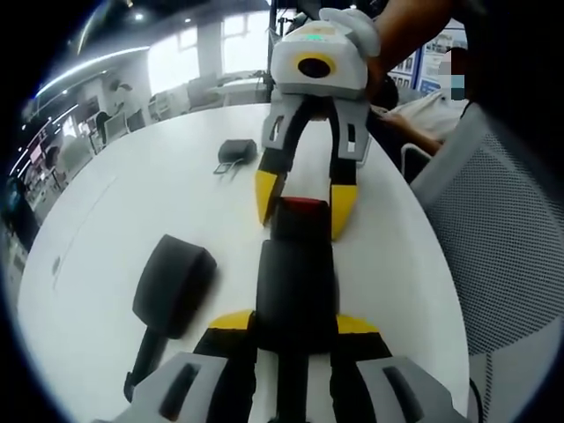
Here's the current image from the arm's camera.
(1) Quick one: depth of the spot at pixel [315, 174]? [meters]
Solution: About 0.244 meters
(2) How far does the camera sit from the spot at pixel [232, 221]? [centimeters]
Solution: About 18.5 centimeters
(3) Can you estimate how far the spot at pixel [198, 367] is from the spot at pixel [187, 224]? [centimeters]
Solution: About 16.2 centimeters
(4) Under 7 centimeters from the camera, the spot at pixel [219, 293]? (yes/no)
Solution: No
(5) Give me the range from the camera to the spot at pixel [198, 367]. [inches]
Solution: About 2.0 inches
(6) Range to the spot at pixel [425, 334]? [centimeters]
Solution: About 10.6 centimeters
